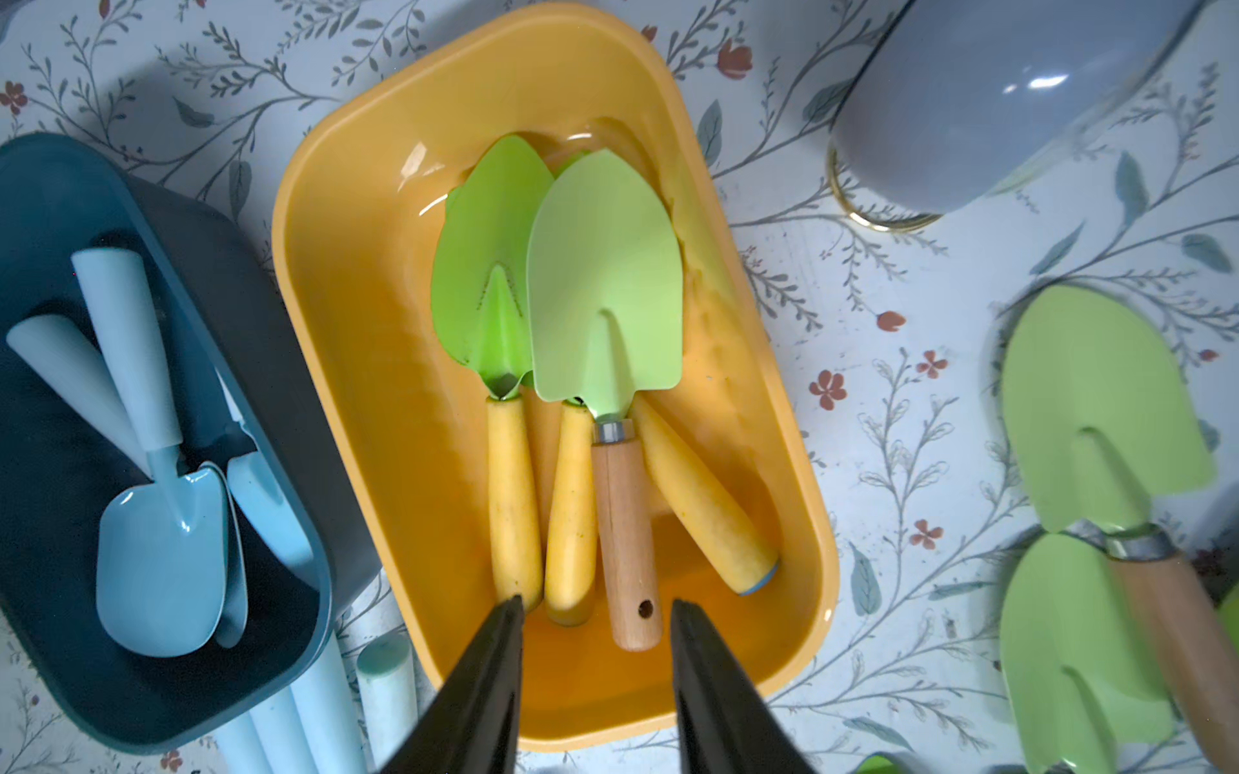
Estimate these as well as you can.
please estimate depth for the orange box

approximately 173 mm

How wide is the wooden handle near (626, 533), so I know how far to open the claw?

approximately 21 mm

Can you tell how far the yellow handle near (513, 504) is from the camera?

approximately 199 mm

